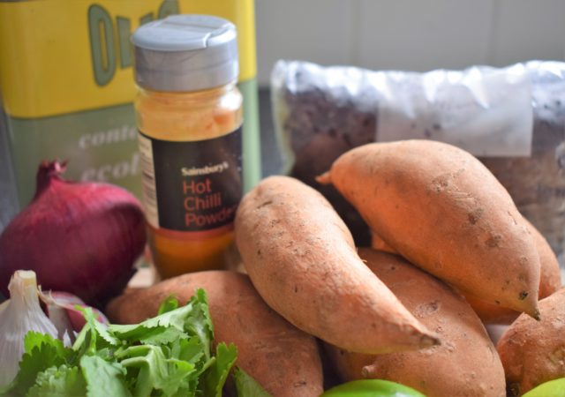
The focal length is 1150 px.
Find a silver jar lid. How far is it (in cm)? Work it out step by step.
Location: (185, 53)
Edge pixels: (134, 57), (237, 48)
Apparent size = sqrt((237 - 134)^2 + (57 - 48)^2) = 103 px
True size ≈ 4.1 cm
Distance from the camera = focal length * true size / apparent size = 1150 * 4.1 / 103 = 45.8 cm
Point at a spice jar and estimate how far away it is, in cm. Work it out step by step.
Location: (188, 138)
Edge pixels: (186, 15), (192, 271)
Apparent size = sqrt((192 - 186)^2 + (271 - 15)^2) = 256 px
True size ≈ 10.7 cm
Distance from the camera = focal length * true size / apparent size = 1150 * 10.7 / 256 = 48.1 cm
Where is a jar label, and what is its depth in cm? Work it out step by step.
Location: (192, 182)
Edge pixels: (143, 190), (241, 173)
Apparent size = sqrt((241 - 143)^2 + (190 - 173)^2) = 99 px
True size ≈ 4.2 cm
Distance from the camera = focal length * true size / apparent size = 1150 * 4.2 / 99 = 48.8 cm
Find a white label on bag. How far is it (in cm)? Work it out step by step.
Location: (460, 108)
Edge pixels: (379, 101), (532, 116)
Apparent size = sqrt((532 - 379)^2 + (116 - 101)^2) = 154 px
True size ≈ 7.2 cm
Distance from the camera = focal length * true size / apparent size = 1150 * 7.2 / 154 = 53.8 cm
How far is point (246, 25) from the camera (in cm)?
56.0
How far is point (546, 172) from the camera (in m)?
0.530
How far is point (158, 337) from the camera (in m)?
0.420
